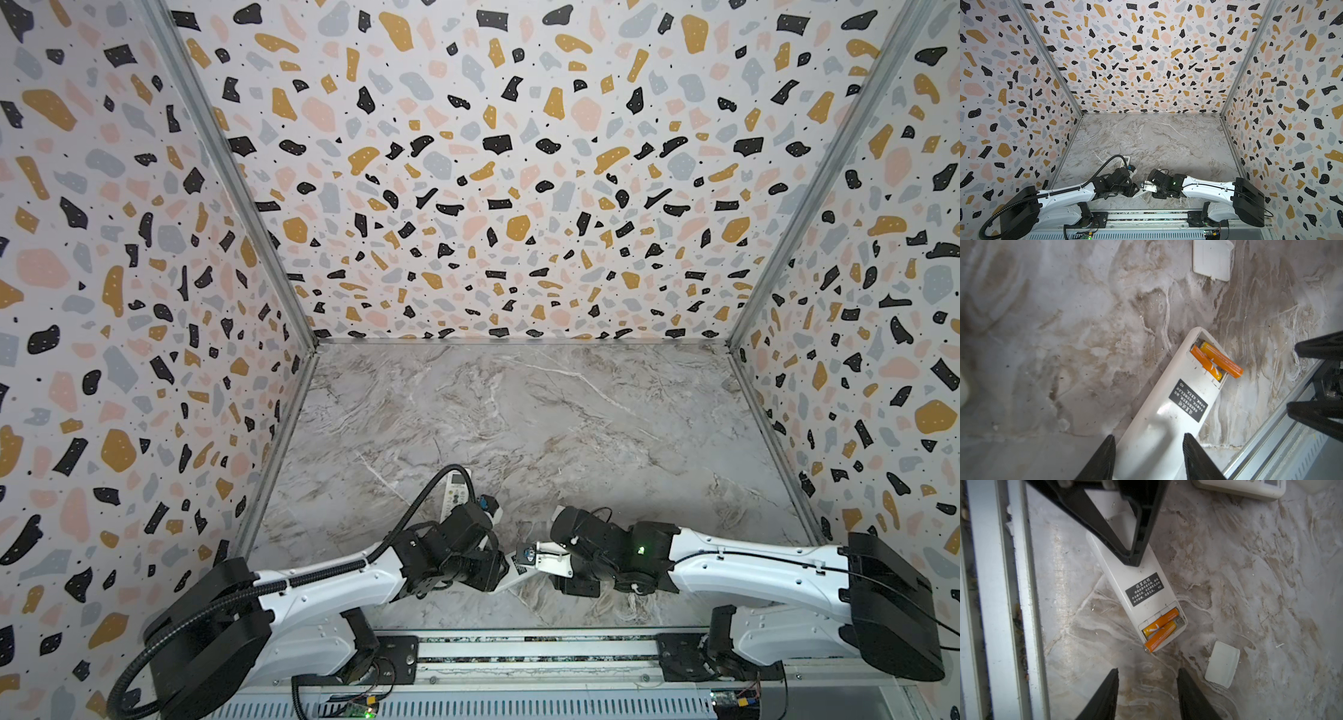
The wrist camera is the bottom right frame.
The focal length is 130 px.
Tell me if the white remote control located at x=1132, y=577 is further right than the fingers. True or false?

False.

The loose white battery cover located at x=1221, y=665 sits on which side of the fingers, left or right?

right

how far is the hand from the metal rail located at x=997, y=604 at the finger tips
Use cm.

14.5

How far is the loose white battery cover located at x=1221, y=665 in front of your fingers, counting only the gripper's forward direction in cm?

5.9

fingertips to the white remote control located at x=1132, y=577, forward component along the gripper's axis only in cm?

6.4

